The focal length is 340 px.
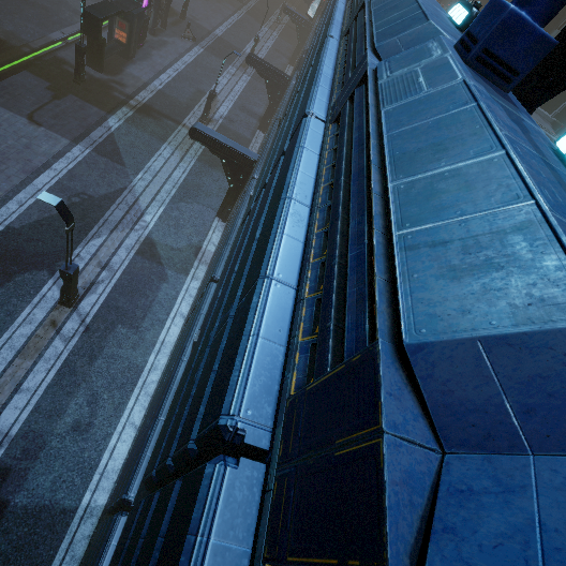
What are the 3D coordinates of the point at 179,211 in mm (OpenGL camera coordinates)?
(-5986, 4177, -19566)

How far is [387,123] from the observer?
12.2ft

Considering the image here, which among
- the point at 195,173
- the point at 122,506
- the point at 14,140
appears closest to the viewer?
the point at 122,506

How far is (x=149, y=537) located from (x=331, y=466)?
2.41 meters

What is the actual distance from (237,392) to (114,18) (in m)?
30.7

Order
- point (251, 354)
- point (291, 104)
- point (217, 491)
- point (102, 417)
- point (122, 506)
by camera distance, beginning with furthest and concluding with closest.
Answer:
point (102, 417)
point (291, 104)
point (122, 506)
point (251, 354)
point (217, 491)

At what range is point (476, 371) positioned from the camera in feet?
5.77

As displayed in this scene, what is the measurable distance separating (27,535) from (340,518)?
1311cm

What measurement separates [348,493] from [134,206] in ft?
63.1

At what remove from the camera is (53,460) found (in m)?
11.5

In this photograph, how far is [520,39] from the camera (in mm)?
3953

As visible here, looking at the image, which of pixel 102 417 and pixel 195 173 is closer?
pixel 102 417

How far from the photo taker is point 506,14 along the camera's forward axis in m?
3.80

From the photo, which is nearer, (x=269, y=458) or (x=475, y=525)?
(x=475, y=525)

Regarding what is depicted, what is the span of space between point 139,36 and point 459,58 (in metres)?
30.6

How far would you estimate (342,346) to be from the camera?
2.61 metres

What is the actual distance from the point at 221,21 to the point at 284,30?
12595 millimetres

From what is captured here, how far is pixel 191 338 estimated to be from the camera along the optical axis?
9.43 meters

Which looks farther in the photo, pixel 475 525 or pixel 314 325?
pixel 314 325

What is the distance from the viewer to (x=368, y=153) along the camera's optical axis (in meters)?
3.79

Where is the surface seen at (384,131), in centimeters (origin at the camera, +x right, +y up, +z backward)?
(110, 166, -364)

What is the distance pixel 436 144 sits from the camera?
305 cm

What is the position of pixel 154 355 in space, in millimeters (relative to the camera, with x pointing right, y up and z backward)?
(-5430, -3011, -14705)
